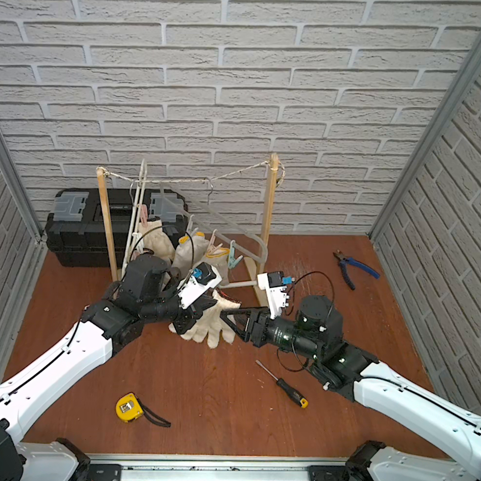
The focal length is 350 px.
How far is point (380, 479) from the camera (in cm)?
62.3
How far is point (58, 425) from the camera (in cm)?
83.3
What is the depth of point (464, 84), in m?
0.85
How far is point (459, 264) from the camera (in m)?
0.88
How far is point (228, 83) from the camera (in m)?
0.88
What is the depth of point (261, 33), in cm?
79.4
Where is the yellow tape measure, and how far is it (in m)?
(129, 407), 0.833 m
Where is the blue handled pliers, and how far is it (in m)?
(344, 261), 1.147 m
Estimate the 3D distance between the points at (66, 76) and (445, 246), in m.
1.06
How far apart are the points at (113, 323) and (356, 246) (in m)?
0.97
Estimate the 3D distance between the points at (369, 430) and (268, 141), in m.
0.79
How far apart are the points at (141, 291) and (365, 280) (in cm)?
82.9
